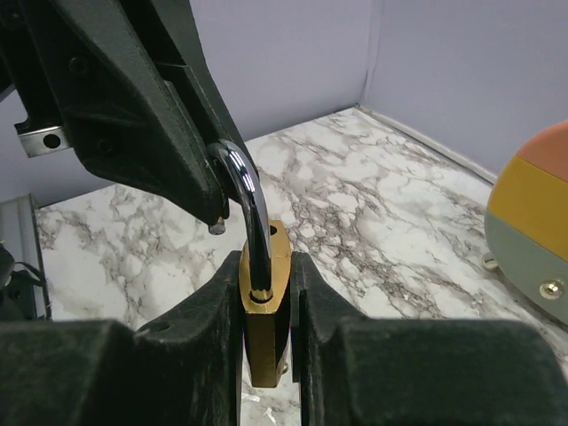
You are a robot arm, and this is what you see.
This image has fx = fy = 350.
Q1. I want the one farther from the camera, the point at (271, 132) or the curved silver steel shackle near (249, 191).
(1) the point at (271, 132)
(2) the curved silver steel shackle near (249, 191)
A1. 1

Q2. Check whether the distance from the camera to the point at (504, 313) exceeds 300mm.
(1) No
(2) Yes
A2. 2

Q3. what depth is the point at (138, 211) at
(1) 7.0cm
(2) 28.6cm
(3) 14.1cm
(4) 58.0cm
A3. 4

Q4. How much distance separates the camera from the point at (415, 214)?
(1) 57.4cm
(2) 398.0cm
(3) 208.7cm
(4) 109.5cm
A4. 1

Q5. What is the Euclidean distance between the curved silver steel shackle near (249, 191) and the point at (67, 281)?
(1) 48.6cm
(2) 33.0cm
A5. 1

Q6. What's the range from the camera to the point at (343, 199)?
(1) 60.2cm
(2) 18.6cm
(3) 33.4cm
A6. 1

